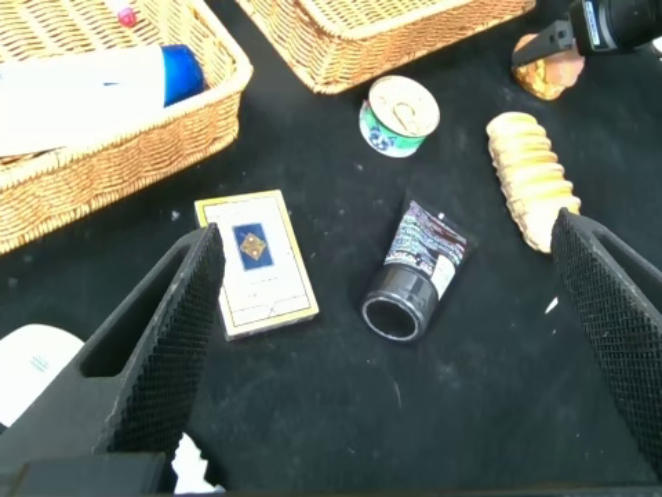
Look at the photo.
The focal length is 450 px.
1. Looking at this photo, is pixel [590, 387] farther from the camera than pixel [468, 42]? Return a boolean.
False
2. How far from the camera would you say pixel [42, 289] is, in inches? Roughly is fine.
11 inches.
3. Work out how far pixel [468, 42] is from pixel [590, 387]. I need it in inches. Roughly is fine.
15 inches.
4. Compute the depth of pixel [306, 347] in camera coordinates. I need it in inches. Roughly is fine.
12 inches.
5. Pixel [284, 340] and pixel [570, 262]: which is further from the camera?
Pixel [284, 340].
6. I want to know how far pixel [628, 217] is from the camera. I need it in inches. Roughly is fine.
18 inches.
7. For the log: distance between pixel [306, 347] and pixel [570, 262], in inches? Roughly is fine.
8 inches.
